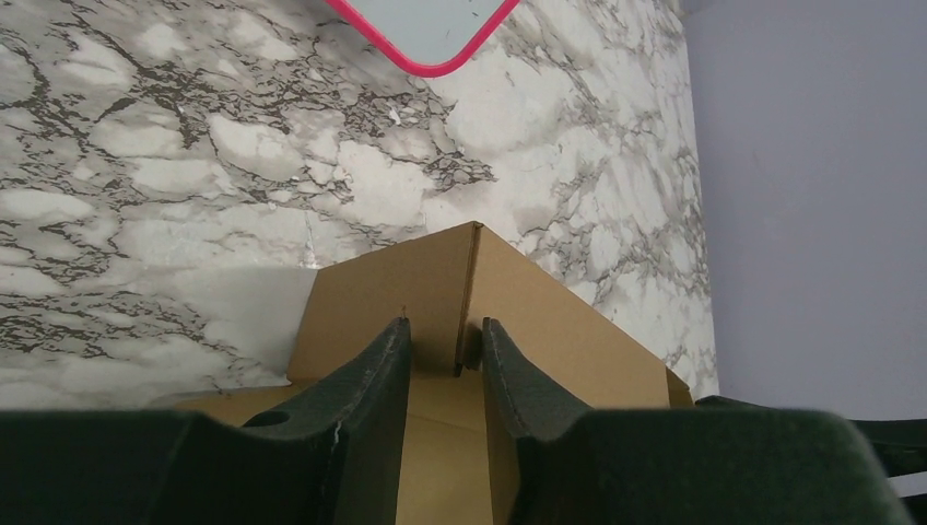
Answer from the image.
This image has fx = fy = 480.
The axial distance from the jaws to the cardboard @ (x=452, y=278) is 1.4 centimeters.
